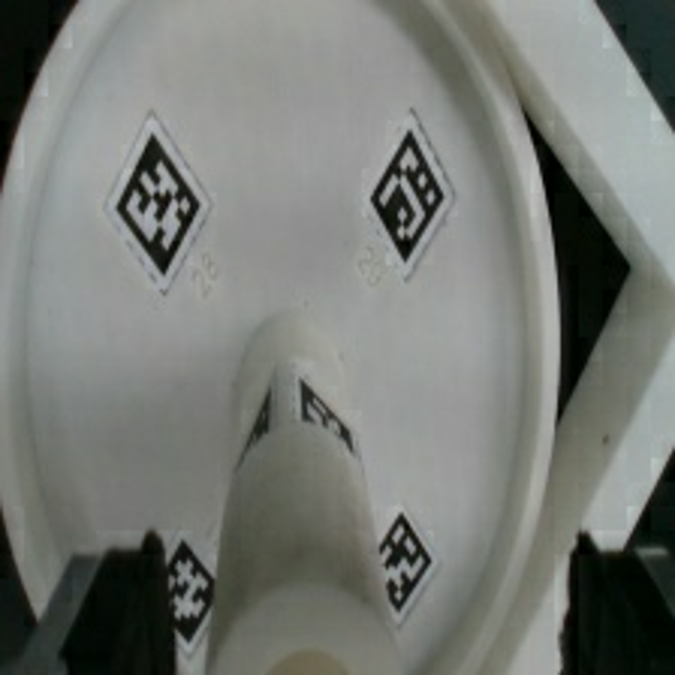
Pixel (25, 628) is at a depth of 19 cm.
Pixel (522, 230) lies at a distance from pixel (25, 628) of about 22 cm.
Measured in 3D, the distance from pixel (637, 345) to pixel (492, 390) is 5 cm.
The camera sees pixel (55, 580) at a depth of 18 cm.
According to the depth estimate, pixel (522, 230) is 18 cm from the camera.
